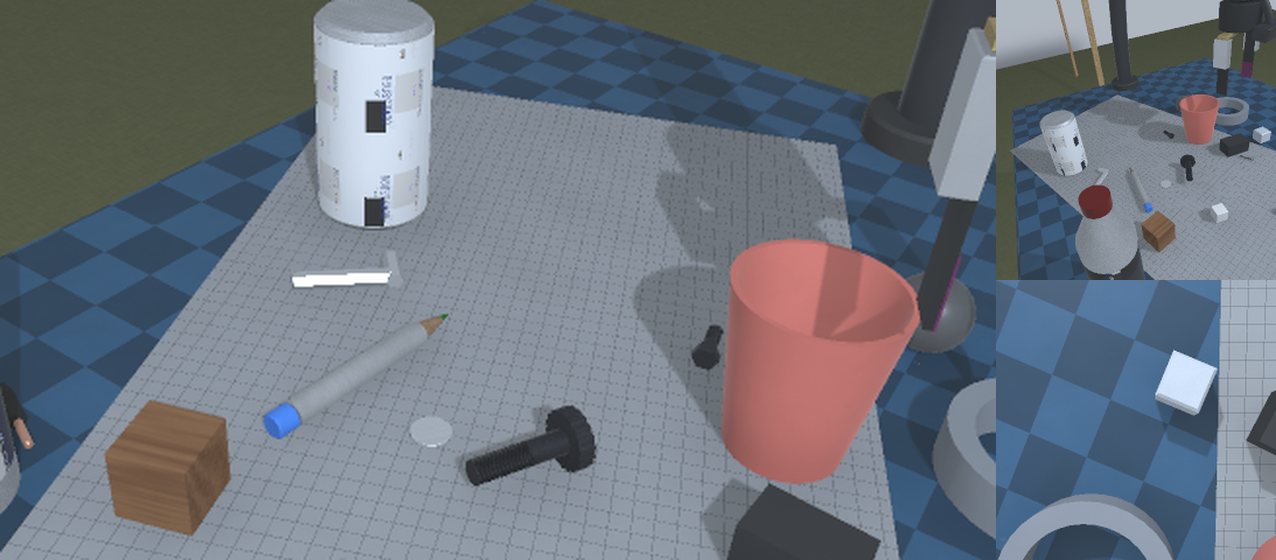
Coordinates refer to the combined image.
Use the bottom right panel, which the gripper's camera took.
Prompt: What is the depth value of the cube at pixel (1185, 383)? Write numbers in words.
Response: Eighteen centimetres.

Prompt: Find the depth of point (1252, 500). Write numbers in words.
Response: Twenty centimetres.

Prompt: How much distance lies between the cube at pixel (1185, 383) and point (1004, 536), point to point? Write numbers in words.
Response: Fourteen centimetres.

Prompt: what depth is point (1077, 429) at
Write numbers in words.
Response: Twenty-one centimetres.

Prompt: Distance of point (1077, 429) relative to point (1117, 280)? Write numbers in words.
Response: Nine centimetres.

